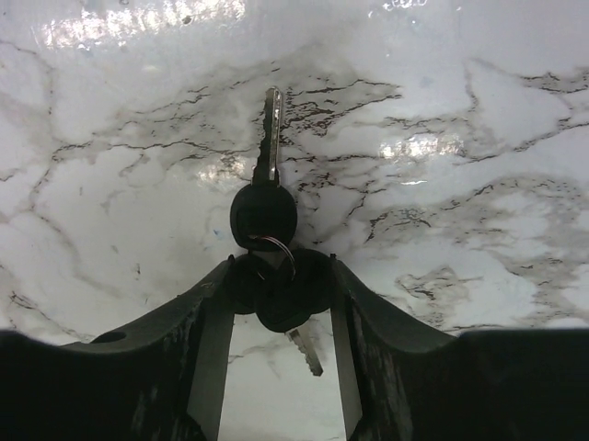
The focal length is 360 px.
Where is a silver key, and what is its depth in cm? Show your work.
Pixel: (267, 170)
Endpoints: (265, 184), (270, 88)
Size in the image = √((270 − 265)² + (184 − 88)²) = 96 px
Actual size ≈ 3.5 cm
Distance from the camera = focal length × actual size / size in the image = 360 × 3.5 / 96 = 13.1 cm
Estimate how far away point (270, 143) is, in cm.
13.5
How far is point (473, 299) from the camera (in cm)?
16.2
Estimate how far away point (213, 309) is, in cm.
11.0
